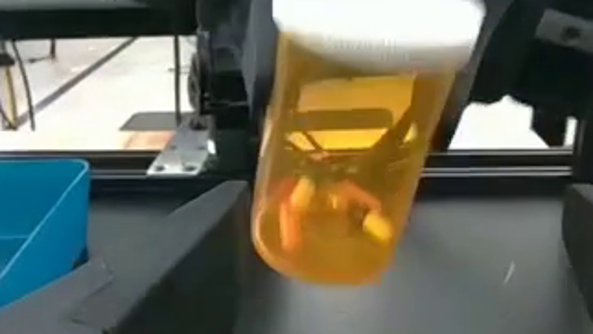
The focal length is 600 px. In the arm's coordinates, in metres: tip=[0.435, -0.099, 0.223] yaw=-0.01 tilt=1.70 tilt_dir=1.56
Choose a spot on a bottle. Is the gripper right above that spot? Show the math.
Bottle: pixel (343, 135)
Spot straight below the gripper: below the picture
Offset right in the picture ≈ -0.013 m
Offset up in the picture ≈ 0.015 m
Picture right, in the arm's axes = (cos(yaw), sin(yaw)) = (cos(-0.01), sin(-0.01)) = (1.000, -0.010)
Picture up, in the arm's axes = (-sin(yaw), cos(yaw)) = (0.010, 1.000)
Move = offset right · picture right + offset up · picture up = -0.013 · (1.000, -0.010) + 0.015 · (0.010, 1.000) = (-0.013, 0.015) m
New position = tip + move = (0.435, -0.099) + (-0.013, 0.015) = (0.422, -0.084) m
Distance to move = √((-0.013)² + 0.015²) = 0.01985 m
Lined up (within 0.02 m)? 0.01985 < 0.02, so yes
